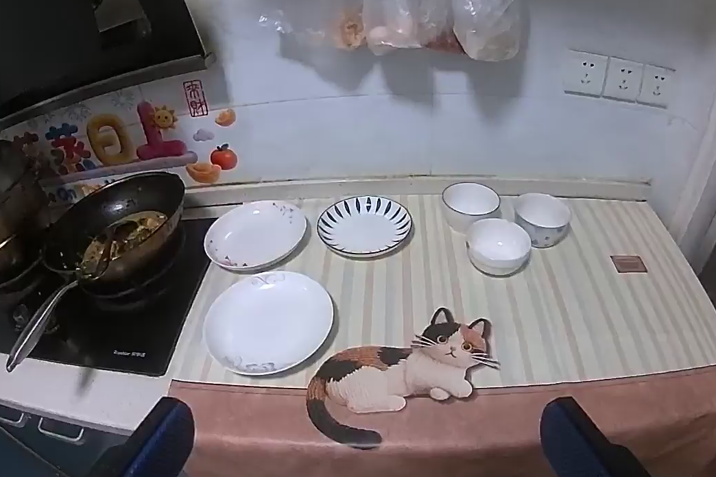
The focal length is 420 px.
**Question:** Need depth of the striped cloth from the camera.
(A) 63.0 centimeters
(B) 16.1 centimeters
(C) 31.9 centimeters
**Answer:** (A) 63.0 centimeters

**Question:** Width of the blue-striped plate at 364,226 please.
(A) 19.1 centimeters
(B) 11.5 centimeters
(C) 4.2 centimeters
(D) 6.9 centimeters
**Answer:** (A) 19.1 centimeters

**Question:** Measure the counter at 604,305 to the large white plate at 268,322, straight line.
(A) 112.4 centimeters
(B) 58.4 centimeters
**Answer:** (B) 58.4 centimeters

**Question:** Let me know the depth of the stove.
(A) 70.2 centimeters
(B) 36.8 centimeters
**Answer:** (A) 70.2 centimeters

